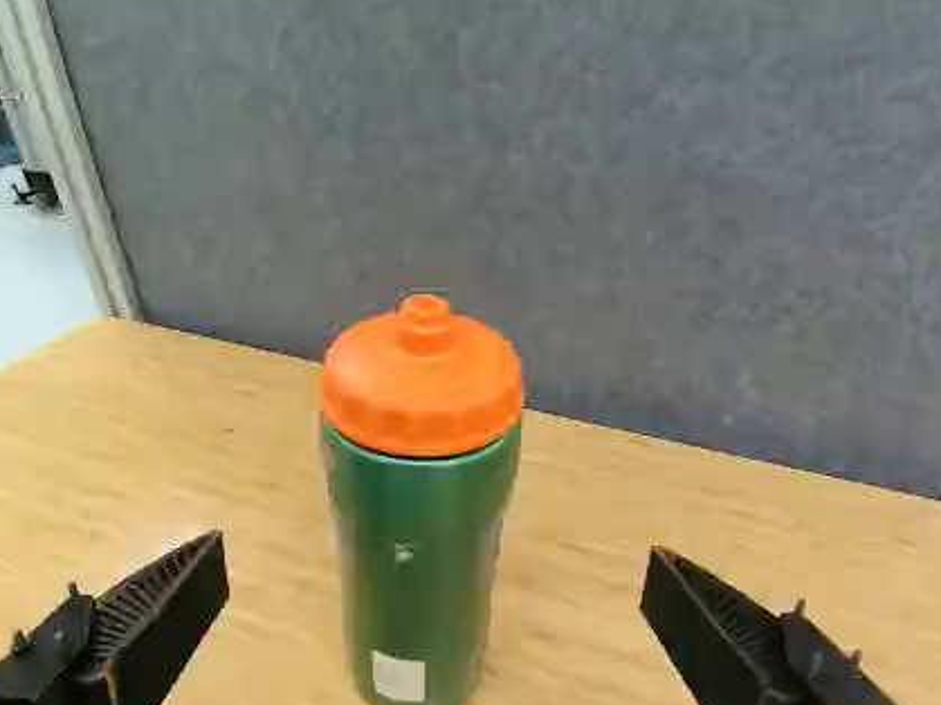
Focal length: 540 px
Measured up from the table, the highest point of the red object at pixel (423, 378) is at 22.0 cm.
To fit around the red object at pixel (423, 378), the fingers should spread 6.4 cm.
